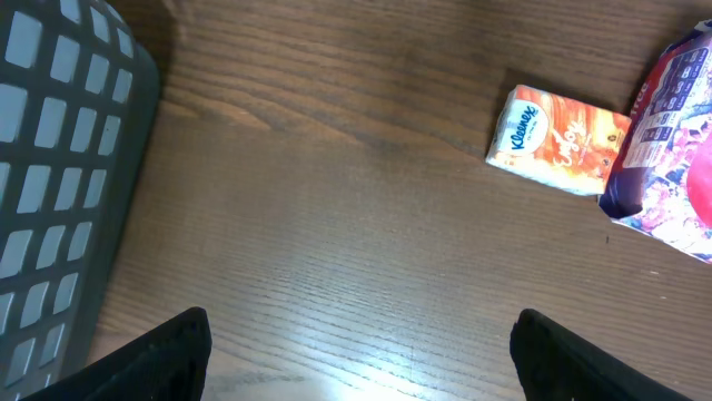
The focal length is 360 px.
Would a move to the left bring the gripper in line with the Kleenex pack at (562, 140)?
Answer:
no
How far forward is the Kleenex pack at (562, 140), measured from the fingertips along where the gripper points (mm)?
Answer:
The Kleenex pack at (562, 140): 152 millimetres.
